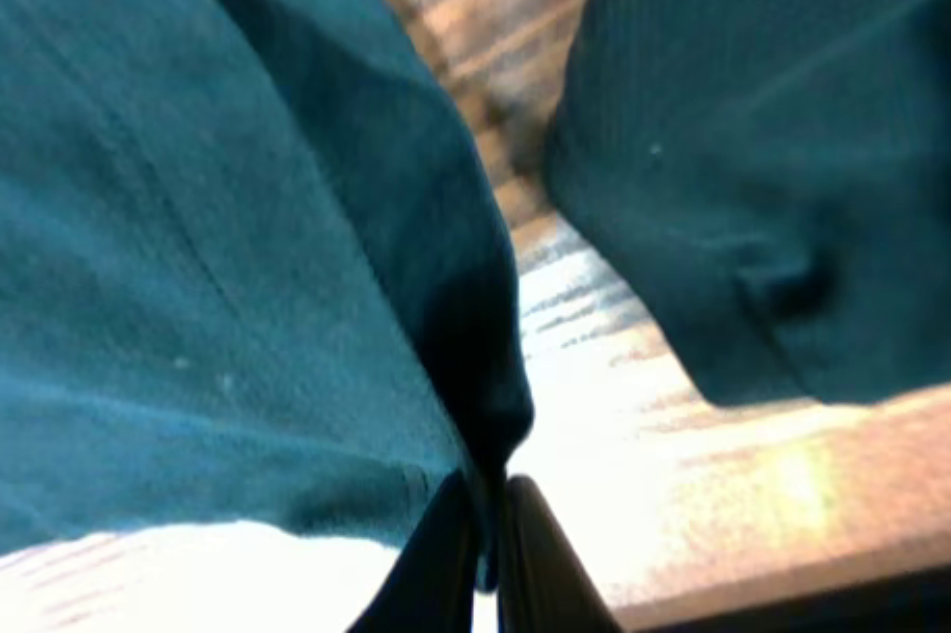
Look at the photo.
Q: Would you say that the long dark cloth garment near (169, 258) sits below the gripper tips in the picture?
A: no
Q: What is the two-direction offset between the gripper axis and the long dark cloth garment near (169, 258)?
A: 4.9 cm left, 2.8 cm up
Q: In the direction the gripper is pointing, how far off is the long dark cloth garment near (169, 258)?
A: 2.3 cm
